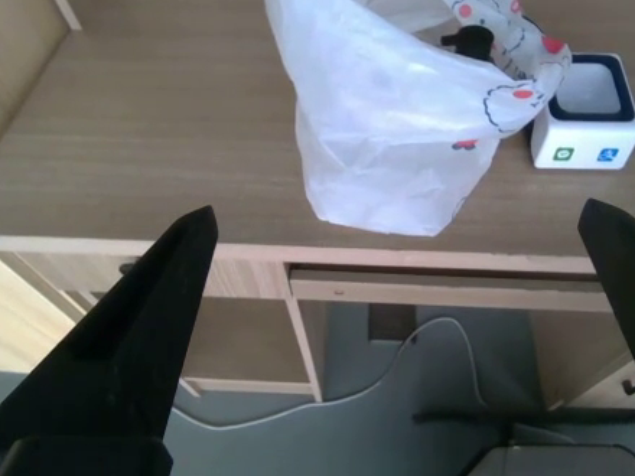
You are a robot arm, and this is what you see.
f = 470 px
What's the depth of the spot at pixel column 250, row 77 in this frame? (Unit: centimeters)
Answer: Roughly 58.6 centimeters.
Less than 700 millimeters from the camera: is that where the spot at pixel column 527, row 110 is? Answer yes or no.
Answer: Yes
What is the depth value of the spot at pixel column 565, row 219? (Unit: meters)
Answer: The camera is 0.448 meters from the spot at pixel column 565, row 219.
